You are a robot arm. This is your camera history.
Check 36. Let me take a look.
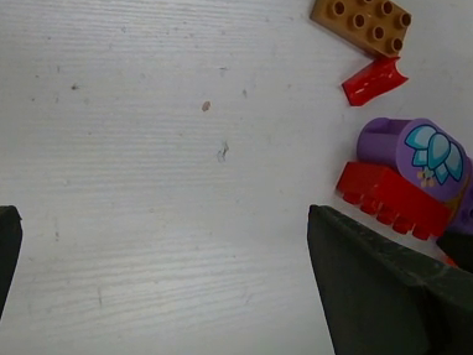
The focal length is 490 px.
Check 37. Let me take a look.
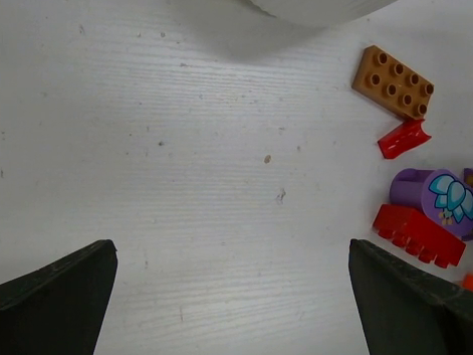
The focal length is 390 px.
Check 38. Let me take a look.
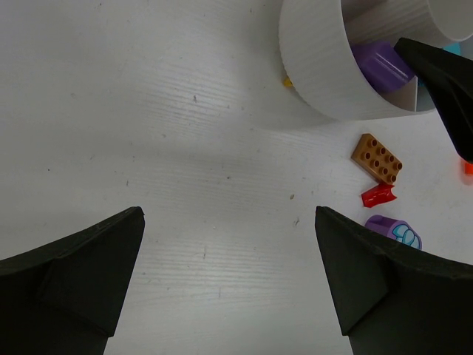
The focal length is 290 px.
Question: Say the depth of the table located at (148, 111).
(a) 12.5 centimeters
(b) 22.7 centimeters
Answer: (b) 22.7 centimeters

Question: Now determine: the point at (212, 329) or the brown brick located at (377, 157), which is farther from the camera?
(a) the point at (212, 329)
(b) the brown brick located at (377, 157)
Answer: (b) the brown brick located at (377, 157)

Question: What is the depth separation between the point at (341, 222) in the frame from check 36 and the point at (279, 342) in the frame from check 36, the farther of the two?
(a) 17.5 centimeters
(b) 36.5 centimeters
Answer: (a) 17.5 centimeters

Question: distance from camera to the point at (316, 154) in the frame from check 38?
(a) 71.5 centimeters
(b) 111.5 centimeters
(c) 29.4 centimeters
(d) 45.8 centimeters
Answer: (c) 29.4 centimeters

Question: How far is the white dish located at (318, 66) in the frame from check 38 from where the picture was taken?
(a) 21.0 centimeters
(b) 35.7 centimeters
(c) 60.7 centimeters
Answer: (a) 21.0 centimeters

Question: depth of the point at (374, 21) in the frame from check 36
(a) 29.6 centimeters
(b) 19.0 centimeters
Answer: (a) 29.6 centimeters

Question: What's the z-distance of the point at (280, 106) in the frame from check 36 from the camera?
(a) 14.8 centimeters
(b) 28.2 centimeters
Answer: (b) 28.2 centimeters

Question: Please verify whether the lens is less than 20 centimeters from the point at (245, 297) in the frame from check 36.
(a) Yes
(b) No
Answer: (b) No

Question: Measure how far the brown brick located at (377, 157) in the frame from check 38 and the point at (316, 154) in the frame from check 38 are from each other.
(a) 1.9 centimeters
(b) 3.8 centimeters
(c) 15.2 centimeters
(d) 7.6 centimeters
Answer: (d) 7.6 centimeters

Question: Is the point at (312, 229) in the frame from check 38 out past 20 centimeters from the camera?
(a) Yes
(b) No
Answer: (a) Yes

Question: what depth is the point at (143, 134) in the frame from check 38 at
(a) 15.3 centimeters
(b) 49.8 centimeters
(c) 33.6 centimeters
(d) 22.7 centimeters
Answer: (d) 22.7 centimeters

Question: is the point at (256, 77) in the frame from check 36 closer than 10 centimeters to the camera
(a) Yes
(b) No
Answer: (b) No

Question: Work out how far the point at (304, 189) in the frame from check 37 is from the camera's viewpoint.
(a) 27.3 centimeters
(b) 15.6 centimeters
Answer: (a) 27.3 centimeters

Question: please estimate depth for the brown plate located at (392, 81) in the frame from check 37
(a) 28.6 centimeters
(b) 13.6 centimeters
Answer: (a) 28.6 centimeters

